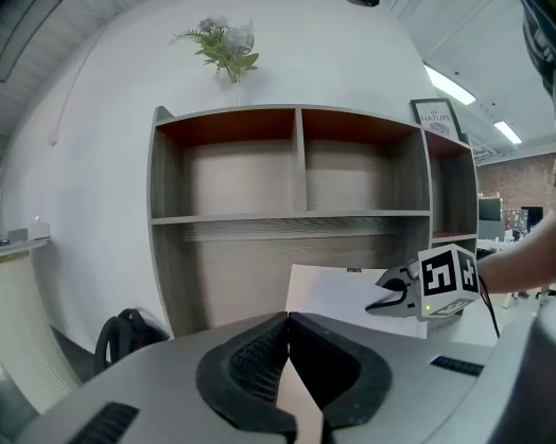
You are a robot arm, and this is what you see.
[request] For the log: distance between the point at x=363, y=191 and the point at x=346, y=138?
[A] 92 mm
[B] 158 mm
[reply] B
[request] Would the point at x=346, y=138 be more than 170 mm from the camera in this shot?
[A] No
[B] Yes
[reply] B
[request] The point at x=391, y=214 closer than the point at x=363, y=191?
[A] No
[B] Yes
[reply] B
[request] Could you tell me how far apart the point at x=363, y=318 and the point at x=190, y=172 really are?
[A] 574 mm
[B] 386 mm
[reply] A
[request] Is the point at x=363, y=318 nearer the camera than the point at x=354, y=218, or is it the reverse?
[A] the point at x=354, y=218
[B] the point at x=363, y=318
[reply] B
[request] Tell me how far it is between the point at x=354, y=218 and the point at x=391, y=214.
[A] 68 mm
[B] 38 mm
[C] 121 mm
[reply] C
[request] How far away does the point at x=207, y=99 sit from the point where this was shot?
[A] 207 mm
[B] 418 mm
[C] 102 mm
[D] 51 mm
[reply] B
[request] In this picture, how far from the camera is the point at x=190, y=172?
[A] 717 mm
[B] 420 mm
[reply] B
